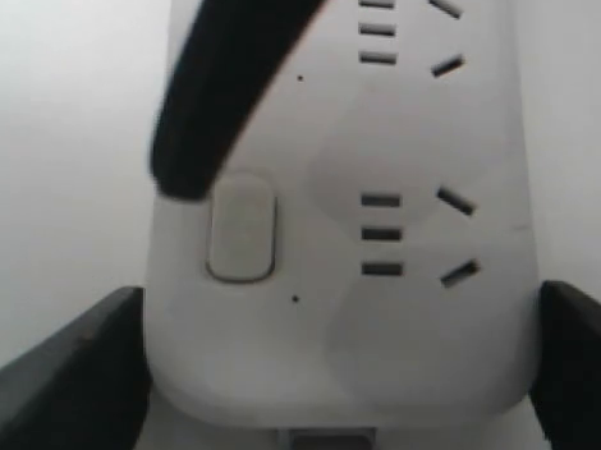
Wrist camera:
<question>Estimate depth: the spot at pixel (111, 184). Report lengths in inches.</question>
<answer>5.5</answer>
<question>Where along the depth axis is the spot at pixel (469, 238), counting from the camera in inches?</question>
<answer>4.4</answer>
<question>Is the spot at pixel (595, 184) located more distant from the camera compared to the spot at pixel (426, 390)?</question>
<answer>yes</answer>
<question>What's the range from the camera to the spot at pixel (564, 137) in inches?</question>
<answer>6.0</answer>
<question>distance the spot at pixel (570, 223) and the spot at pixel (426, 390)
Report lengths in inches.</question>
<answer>2.6</answer>
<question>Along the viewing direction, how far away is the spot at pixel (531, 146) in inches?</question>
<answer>5.9</answer>
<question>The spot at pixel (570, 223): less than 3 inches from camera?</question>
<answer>no</answer>
